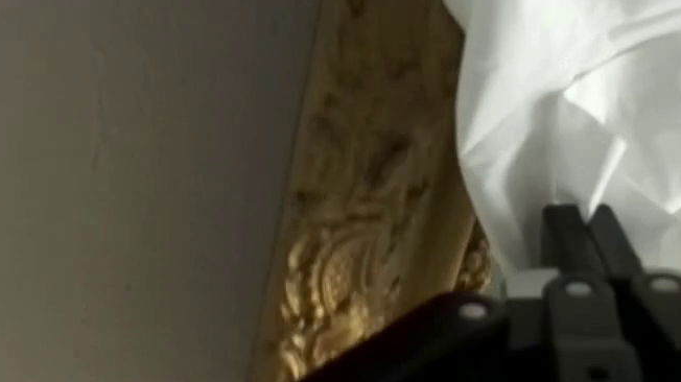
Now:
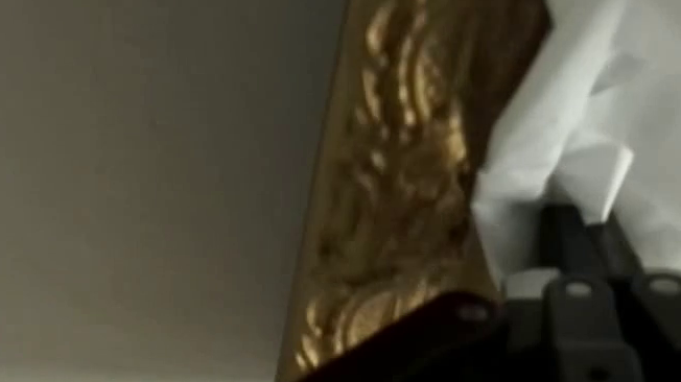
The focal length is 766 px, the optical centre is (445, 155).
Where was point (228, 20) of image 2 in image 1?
[188, 205]
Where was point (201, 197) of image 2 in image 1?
[166, 336]
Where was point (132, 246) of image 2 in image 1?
[108, 376]
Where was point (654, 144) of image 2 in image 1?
hidden
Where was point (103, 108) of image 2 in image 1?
[88, 271]
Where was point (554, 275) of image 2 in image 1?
on the gripper
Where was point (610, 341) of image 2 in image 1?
on the gripper
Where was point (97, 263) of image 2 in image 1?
out of view
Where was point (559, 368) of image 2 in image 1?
on the gripper
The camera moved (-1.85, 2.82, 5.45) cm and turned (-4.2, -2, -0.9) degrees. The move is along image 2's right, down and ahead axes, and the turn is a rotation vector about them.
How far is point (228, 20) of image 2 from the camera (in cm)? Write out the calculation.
Match in image 1: (188, 205)
Lens distortion: small
Without the rotation = (188, 205) rotated by (4.2, 2, 0.9) degrees = (218, 145)
Shift in y = 145 - 20 = 125 px
Pixels from centre = 145 - 155 = -10 px
Depth = (focal length * move down - pixels from centre * move ahead) / shift = (766 * 2.82 - (-10) * 5.45) / 125 = (2160.12 - (-54.5)) / 125 = 2214.62 / 125 = 17.7 cm
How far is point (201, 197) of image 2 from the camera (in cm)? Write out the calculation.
Match in image 1: (166, 336)
Lens distortion: small
Without the rotation = (166, 336) rotated by (4.2, 2, 0.9) degrees = (197, 272)
Shift in y = 272 - 197 = 75 px
Pixels from centre = 272 - 155 = 117 px
Depth = (focal length * move down - pixels from centre * move ahead) / shift = (766 * 2.82 - 117 * 5.45) / 75 = (2160.12 - 637.65) / 75 = 1522.47 / 75 = 20.3 cm
